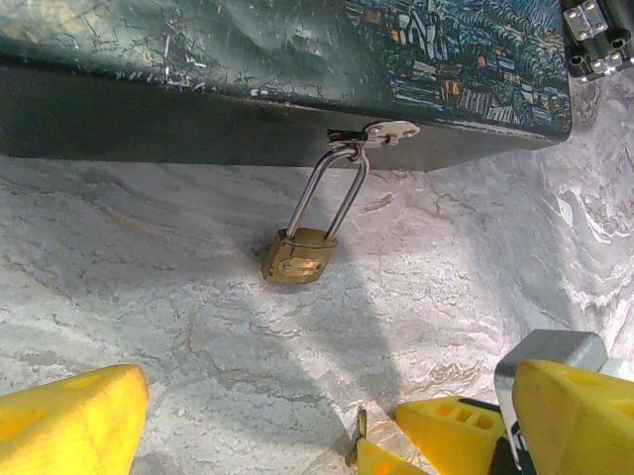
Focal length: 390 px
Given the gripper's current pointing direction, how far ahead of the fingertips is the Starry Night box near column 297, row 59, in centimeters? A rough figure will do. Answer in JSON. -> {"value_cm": 5}
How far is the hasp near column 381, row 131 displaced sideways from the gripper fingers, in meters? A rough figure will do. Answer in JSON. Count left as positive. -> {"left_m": -0.02}
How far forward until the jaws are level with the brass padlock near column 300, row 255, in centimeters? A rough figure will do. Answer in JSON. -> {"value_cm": 9}
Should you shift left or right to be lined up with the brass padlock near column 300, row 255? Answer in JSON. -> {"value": "left"}
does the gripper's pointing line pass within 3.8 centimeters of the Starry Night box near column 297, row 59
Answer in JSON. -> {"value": false}
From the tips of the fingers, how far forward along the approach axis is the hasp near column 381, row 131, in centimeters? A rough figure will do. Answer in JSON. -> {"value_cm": 7}
